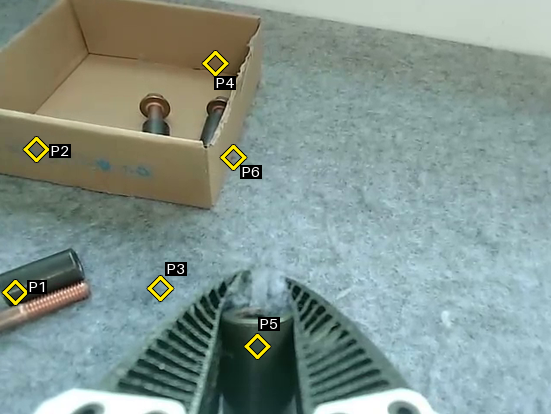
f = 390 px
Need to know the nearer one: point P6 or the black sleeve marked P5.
The black sleeve marked P5 is in front.
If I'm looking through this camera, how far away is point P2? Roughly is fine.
It's roughly 22 centimeters from the lens.
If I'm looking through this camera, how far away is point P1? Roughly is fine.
It's roughly 19 centimeters from the lens.
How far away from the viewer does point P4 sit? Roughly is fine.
Estimated at 32 centimeters.
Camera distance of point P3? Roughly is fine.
It's 20 centimeters away.
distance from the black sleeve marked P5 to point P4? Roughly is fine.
Best guess: 27 centimeters.
